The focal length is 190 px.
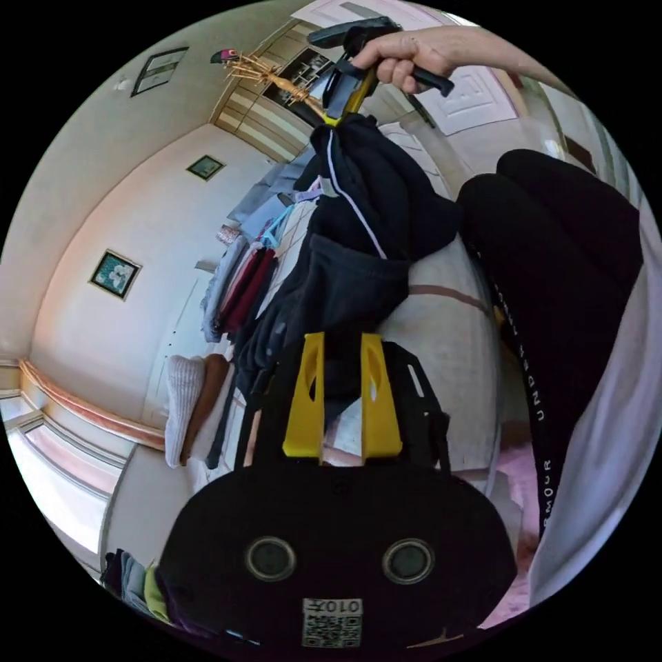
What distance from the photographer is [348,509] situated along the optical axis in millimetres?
40

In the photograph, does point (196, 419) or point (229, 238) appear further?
point (229, 238)

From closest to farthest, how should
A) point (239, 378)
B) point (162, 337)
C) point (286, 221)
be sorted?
point (239, 378) < point (286, 221) < point (162, 337)

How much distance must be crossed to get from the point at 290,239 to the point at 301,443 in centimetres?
77.7

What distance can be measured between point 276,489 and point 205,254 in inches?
109.81

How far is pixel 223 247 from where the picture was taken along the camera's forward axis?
2.188 metres

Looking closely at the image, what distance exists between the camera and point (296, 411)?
2.96 inches

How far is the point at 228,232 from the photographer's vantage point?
2.048m

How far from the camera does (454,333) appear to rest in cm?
15.6

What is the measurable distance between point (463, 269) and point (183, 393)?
640 millimetres

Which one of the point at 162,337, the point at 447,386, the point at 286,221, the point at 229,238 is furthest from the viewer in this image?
the point at 229,238

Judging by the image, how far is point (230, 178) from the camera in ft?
7.311

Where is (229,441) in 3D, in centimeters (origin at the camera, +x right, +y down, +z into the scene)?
(-28.9, 28.8, 44.7)

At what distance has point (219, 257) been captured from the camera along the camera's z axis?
214.4 cm

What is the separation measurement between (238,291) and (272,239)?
50.3 cm

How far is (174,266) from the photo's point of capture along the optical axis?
5.780 ft

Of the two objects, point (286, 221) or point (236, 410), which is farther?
point (286, 221)

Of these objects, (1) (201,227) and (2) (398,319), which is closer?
(2) (398,319)

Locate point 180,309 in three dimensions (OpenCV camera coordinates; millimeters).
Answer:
(-1761, -320, 1804)

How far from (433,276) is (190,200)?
3.262 meters

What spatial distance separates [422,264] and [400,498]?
0.216m

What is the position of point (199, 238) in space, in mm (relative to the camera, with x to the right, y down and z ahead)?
(-1743, -1296, 1968)

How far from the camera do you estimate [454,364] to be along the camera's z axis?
0.485 feet
